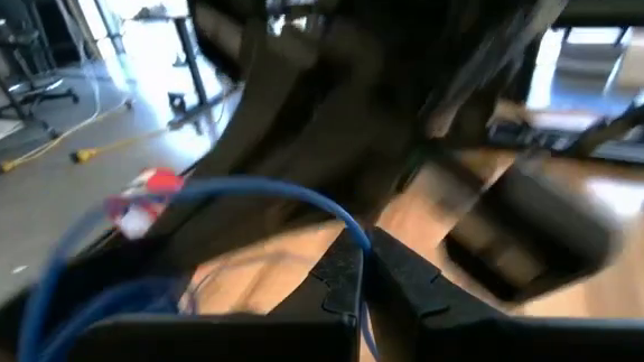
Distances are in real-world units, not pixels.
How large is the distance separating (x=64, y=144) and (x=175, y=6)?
1.43 metres

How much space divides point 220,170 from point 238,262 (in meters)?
0.31

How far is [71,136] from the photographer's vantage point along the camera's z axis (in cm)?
292.0

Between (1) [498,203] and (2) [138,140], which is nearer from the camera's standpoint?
(1) [498,203]

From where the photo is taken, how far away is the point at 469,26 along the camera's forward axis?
0.11m

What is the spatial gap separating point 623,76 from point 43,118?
4.67 metres

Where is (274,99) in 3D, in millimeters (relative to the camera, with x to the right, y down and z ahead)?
(-17, -29, 129)

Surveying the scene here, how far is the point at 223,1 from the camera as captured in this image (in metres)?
0.16

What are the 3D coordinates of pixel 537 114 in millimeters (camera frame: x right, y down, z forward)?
(350, -107, 586)

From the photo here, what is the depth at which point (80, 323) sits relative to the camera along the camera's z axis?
9.6cm

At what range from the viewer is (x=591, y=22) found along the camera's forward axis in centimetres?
71.5

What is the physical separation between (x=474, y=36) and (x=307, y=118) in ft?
0.20

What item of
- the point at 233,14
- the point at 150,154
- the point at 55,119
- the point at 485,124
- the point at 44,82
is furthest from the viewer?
the point at 44,82

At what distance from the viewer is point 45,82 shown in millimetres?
3676

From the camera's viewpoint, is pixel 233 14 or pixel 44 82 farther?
pixel 44 82

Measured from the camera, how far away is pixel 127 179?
2255 mm

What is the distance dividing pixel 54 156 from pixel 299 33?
10.402 ft

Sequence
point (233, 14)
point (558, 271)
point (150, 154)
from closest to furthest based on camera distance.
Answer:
point (558, 271) < point (233, 14) < point (150, 154)

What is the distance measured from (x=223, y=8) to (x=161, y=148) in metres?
2.66

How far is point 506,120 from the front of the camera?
57.3cm

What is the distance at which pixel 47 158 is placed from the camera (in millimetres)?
2596

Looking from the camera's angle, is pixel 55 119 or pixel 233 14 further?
pixel 55 119

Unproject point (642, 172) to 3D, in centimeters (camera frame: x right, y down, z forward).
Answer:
(41.0, -1.1, 45.9)
